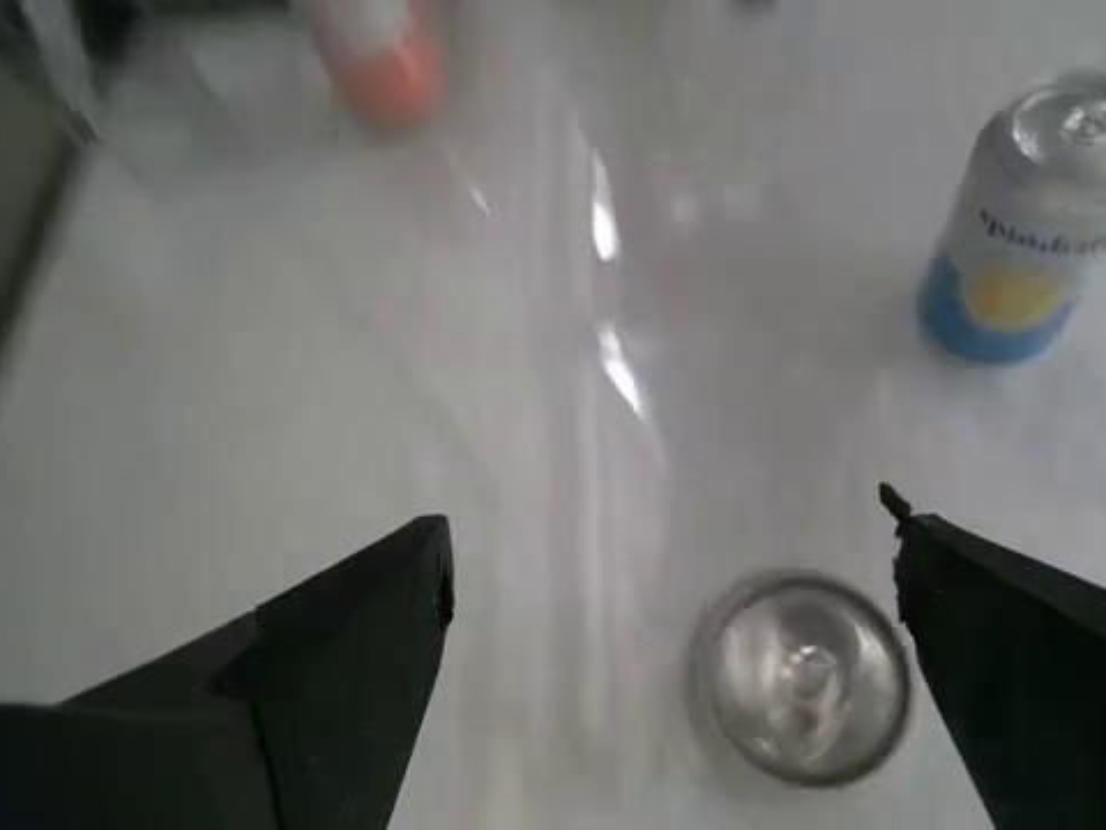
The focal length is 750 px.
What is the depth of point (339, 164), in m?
0.497
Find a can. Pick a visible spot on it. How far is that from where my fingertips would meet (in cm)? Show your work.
Where the fingertips would meet: at (684, 542), depth ~ 10.9 cm
Can: at (1070, 157), depth ~ 27.0 cm
Ahead = object depth - fingertip depth = 27.0 - 10.9 = 16.1 cm
Right of the fingertips ~ 15.6 cm
Down from the fingertips ~ -11.2 cm
Total distance = sqrt(ahead**2 + right**2 + down**2) = sqrt(16.1**2 + 15.6**2 + (-11.2)**2) = 25.1 cm
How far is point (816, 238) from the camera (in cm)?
41.8
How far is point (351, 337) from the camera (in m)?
0.429
